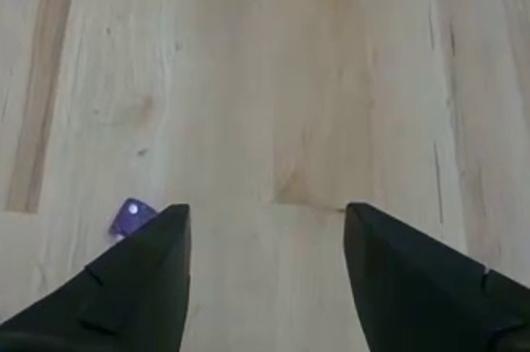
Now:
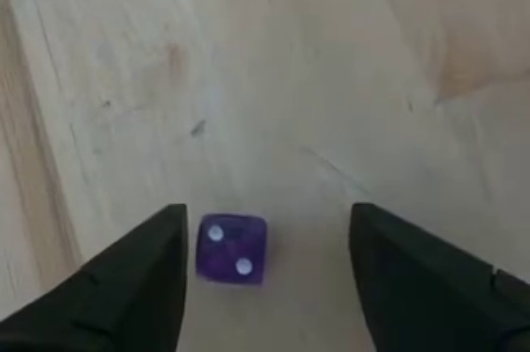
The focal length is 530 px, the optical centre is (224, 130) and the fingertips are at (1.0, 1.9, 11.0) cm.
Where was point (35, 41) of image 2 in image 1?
[70, 56]
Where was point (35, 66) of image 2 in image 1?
[64, 70]
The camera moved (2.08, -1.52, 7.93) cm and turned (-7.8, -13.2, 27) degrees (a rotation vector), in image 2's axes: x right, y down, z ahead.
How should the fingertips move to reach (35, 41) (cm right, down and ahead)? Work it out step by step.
Same point in image 1: (70, 56)
Lens distortion: small
Without the rotation = (70, 56) rotated by (7.8, 13.2, -27) degrees = (158, 37)
Parallax in x = 158 − 35 = 123 px
Pixels from centre = 158 − 224 = -66 px
Depth = (focal length × move right − pixels from centre × move ahead) ÷ parallax = (530 × 2.08 − (-66) × 7.93) ÷ 123 = (1102.4 − (-523.38)) ÷ 123 = 1625.78 ÷ 123 = 13.2 cm
Right of the camera = (x − centre x) × depth ÷ focal length = (35 − 224) × 13.2 ÷ 530 = -4.7 cm
Down from the camera = (y − centre y) × depth ÷ focal length = (41 − 130) × 13.2 ÷ 530 = -2.2 cm
Offset = (right, down, depth) − fingertips = (-4.7, -2.2, 13.2) − (1.0, 1.9, 11.0) = (-5.7, -4.1, 2.2) cm
Between the fingers? no
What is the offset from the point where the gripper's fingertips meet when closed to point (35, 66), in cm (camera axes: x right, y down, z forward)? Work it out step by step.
Same point in image 1: (64, 70)
Lens distortion: small
Without the rotation = (64, 70) rotated by (7.8, 13.2, -27) degrees = (159, 52)
Parallax in x = 159 − 35 = 124 px
Pixels from centre = 159 − 224 = -65 px
Depth = (focal length × move right − pixels from centre × move ahead) ÷ parallax = (530 × 2.08 − (-65) × 7.93) ÷ 124 = (1102.4 − (-515.45)) ÷ 124 = 1617.85 ÷ 124 = 13.0 cm
Right of the camera = (x − centre x) × depth ÷ focal length = (35 − 224) × 13.0 ÷ 530 = -4.6 cm
Down from the camera = (y − centre y) × depth ÷ focal length = (66 − 130) × 13.0 ÷ 530 = -1.6 cm
Offset = (right, down, depth) − fingertips = (-4.6, -1.6, 13.0) − (1.0, 1.9, 11.0) = (-5.6, -3.5, 2.0) cm
Between the fingers? no
